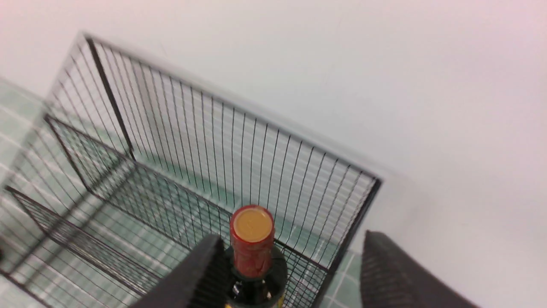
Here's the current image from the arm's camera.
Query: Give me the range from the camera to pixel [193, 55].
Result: ~0.408m.
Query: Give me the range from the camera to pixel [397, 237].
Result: ~0.501m.
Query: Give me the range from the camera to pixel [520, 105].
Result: ~0.284m.
